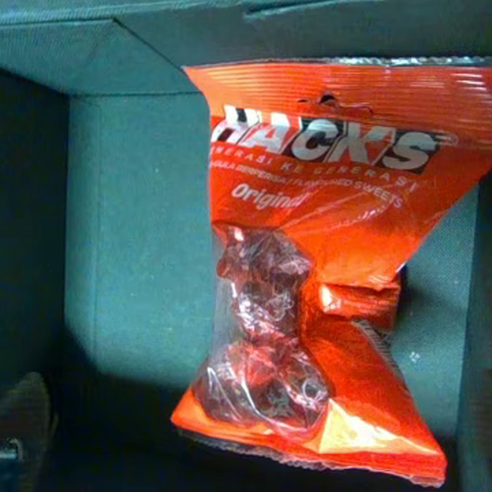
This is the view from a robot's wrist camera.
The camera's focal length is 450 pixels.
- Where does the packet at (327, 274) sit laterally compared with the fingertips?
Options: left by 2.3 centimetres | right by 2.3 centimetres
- right by 2.3 centimetres
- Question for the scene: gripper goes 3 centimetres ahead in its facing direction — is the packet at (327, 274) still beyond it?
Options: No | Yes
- Yes
